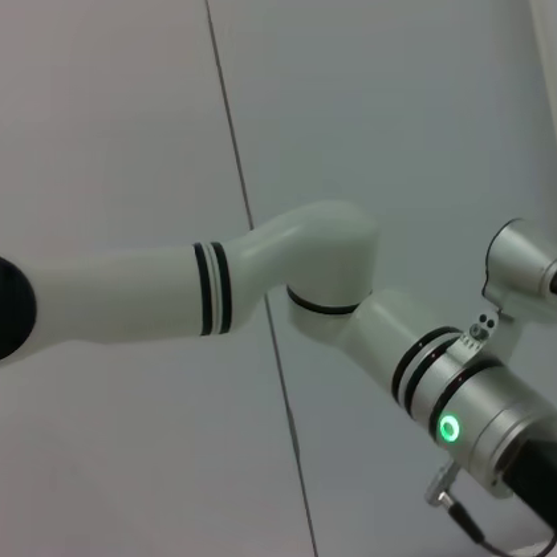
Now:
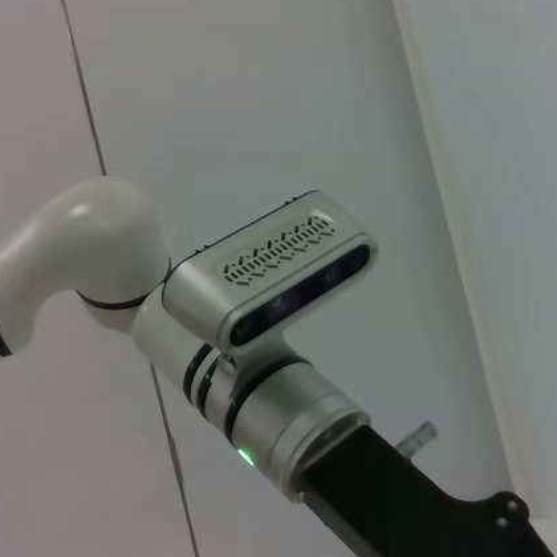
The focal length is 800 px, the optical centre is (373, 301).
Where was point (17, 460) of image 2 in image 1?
[150, 426]
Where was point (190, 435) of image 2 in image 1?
[308, 411]
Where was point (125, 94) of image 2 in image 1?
[257, 79]
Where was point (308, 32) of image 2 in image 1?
[435, 15]
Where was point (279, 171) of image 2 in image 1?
[401, 155]
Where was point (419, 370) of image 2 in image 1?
[534, 358]
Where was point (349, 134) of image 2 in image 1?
[472, 118]
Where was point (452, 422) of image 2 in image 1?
out of view
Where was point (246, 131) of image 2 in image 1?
[370, 115]
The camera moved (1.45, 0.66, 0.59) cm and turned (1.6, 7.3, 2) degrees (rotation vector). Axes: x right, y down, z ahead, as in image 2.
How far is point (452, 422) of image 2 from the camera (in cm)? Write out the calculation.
Match in image 1: out of view, so can't triangulate
Estimated depth ≈ 89.8 cm
